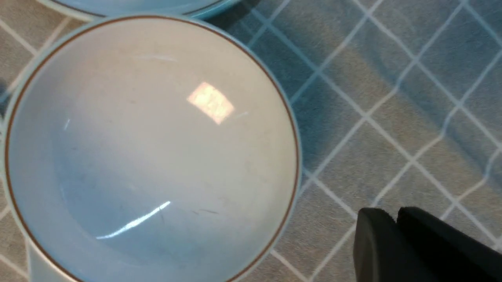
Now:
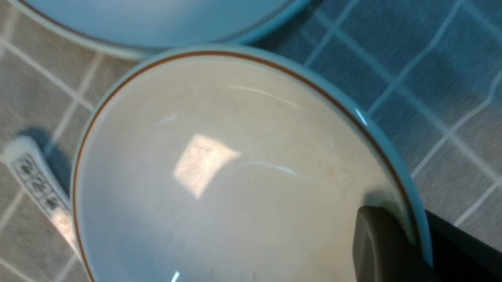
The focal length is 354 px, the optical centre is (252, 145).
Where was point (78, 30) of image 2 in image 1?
out of view
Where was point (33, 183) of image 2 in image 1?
out of view
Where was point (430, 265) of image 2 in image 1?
on the gripper
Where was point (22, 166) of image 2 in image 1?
out of view
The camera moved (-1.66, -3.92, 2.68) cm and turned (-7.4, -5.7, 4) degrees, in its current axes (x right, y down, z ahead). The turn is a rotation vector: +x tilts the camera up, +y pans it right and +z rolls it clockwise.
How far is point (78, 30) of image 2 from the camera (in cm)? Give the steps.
In image 1: out of view, so can't triangulate
Depth by eye ≈ 13.6 cm
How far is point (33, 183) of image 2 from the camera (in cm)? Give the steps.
In image 1: out of view, so can't triangulate
Depth by eye ≈ 16.2 cm
